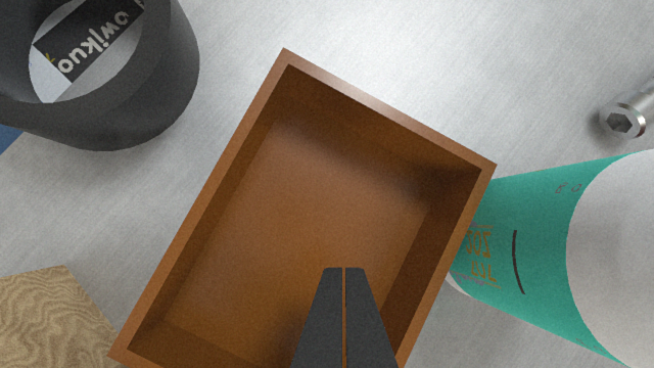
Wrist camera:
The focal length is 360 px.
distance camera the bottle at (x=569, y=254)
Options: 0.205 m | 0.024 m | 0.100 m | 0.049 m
0.100 m
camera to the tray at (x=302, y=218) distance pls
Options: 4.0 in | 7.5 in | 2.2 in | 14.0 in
7.5 in
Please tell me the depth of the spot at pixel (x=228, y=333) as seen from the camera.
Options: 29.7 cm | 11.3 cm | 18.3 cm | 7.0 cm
18.3 cm
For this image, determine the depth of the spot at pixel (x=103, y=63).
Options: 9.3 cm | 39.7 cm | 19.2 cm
19.2 cm
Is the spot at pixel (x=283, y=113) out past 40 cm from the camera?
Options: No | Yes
No
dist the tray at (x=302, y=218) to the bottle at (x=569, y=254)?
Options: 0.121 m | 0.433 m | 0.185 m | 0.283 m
0.121 m
